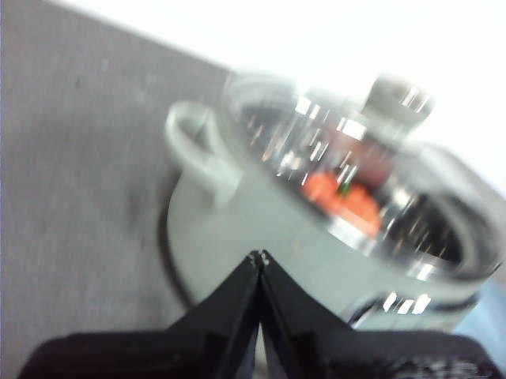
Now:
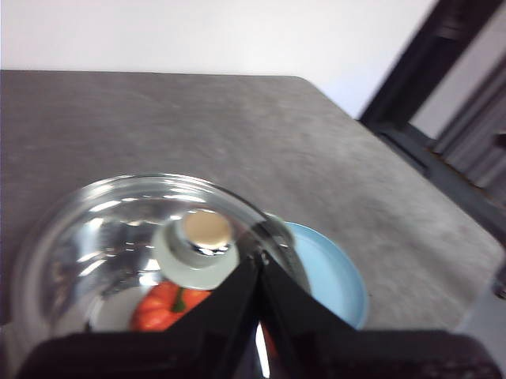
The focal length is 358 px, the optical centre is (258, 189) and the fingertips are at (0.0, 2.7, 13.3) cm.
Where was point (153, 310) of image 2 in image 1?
[320, 182]
